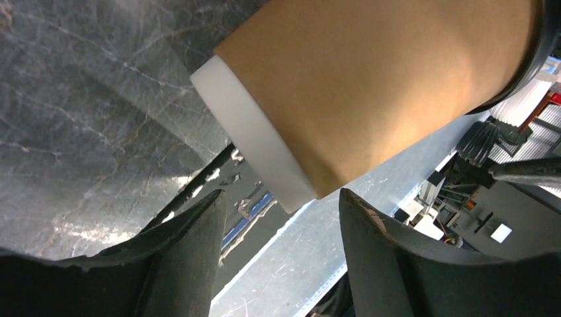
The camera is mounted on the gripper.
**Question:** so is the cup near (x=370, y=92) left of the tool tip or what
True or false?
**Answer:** False

